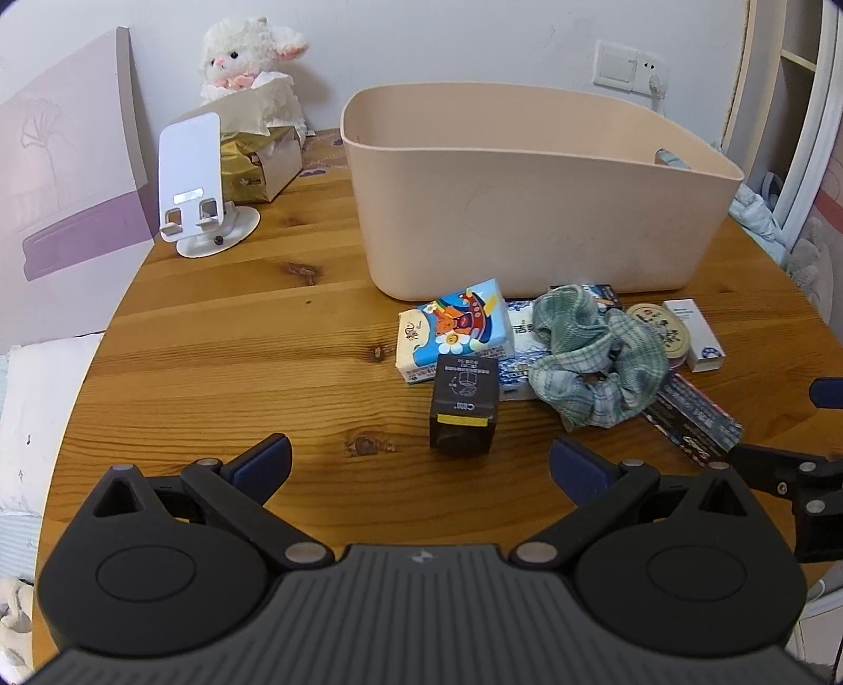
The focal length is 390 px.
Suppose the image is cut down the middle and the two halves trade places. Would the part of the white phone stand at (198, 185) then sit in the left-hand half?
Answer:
No.
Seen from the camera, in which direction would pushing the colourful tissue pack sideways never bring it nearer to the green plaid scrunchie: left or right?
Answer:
Left.
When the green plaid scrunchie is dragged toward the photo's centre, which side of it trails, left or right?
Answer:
Right.
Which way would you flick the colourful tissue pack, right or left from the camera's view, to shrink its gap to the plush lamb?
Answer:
Left.
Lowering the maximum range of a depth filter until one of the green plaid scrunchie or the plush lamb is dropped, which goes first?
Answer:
The plush lamb.
